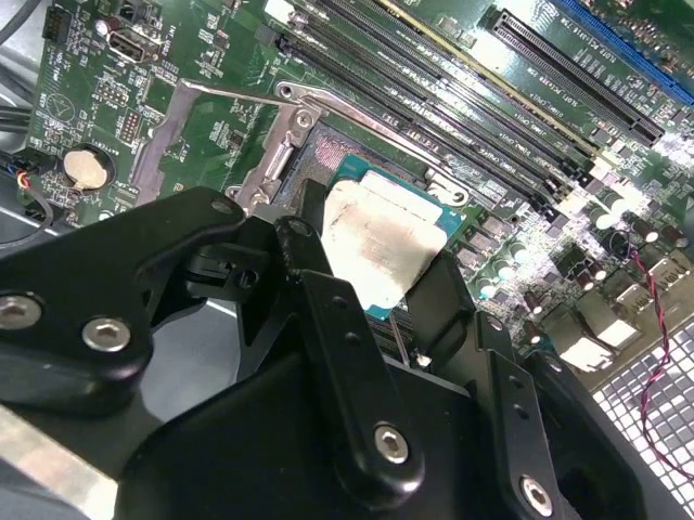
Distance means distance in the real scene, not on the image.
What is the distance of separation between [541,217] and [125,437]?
207 mm

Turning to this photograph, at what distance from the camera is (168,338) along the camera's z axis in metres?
0.209

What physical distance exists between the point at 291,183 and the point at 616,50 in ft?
0.485

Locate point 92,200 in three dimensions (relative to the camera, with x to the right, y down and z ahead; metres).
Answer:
(-0.129, -0.028, 0.217)

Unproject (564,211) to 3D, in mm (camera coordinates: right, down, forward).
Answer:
(100, -21, 195)

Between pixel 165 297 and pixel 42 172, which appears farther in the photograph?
pixel 42 172

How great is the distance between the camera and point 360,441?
62 millimetres

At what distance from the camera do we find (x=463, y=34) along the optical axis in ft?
0.565

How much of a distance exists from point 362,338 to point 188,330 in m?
0.161

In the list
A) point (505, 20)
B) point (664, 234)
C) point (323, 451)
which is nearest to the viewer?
point (323, 451)

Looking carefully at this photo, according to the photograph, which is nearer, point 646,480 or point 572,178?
point 646,480

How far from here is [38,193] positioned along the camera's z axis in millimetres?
202

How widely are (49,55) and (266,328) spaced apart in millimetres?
170

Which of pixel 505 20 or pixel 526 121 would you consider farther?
pixel 526 121

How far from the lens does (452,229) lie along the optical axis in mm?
146

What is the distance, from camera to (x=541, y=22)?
16.9 cm

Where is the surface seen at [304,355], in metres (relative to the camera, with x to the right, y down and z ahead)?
(-0.008, 0.019, 0.081)

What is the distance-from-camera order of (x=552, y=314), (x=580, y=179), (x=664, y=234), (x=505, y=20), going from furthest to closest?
(x=552, y=314)
(x=664, y=234)
(x=580, y=179)
(x=505, y=20)

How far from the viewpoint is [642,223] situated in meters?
0.210

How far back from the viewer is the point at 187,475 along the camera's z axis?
0.179 ft

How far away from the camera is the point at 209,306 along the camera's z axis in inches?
9.43

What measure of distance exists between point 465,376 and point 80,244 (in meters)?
0.088
